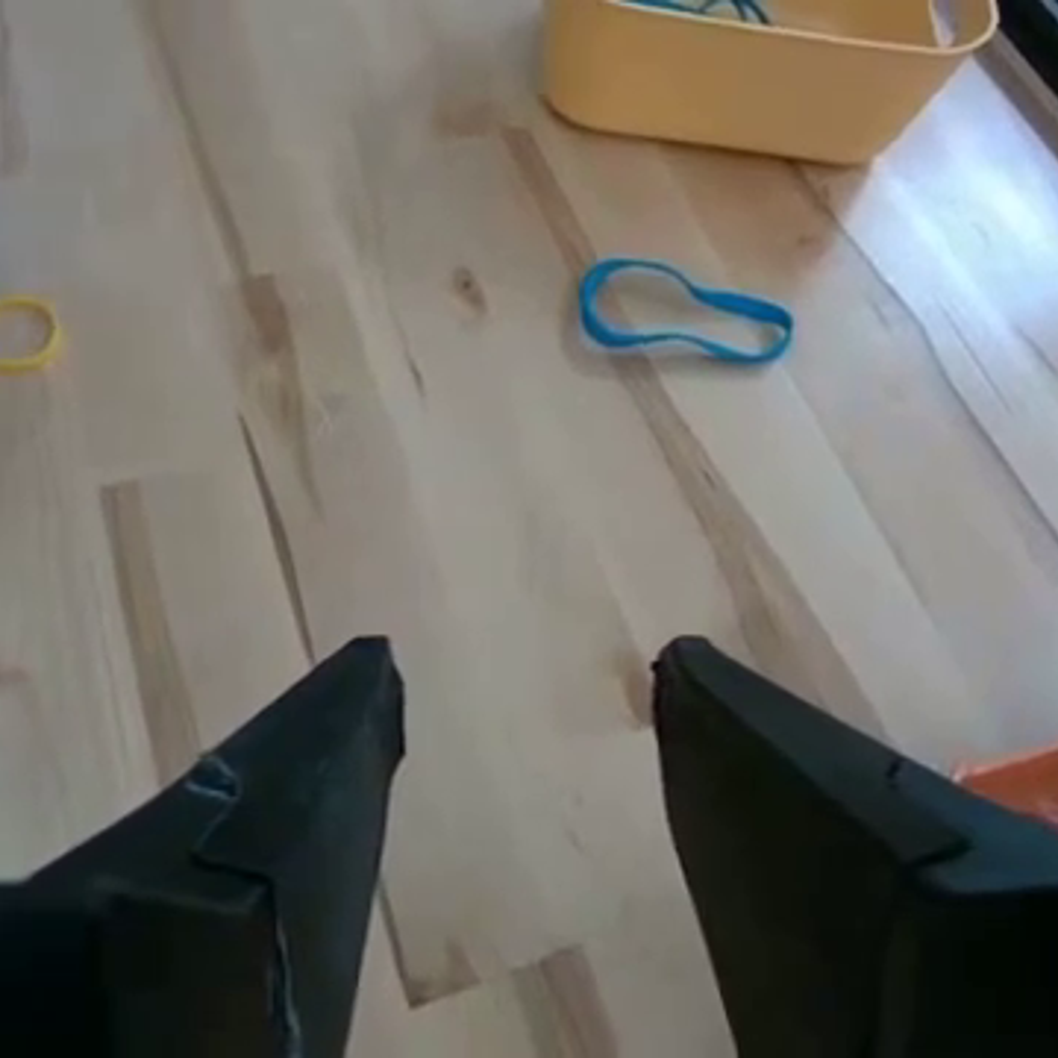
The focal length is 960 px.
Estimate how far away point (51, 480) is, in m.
0.271
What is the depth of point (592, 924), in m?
0.231
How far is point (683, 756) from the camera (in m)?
0.096
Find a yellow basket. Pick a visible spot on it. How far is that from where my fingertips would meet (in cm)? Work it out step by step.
Where the fingertips would meet: at (545, 685), depth: about 10.9 cm
Yellow basket: at (812, 86), depth: about 32.3 cm
Forward = object depth - fingertip depth = 32.3 - 10.9 = 21.4 cm
Right of the fingertips: about 11.2 cm
Down from the fingertips: about -16.7 cm
Total distance = sqrt(forward^2 + right^2 + down^2) = sqrt(21.4^2 + 11.2^2 + (-16.7)^2) = 29.4 cm
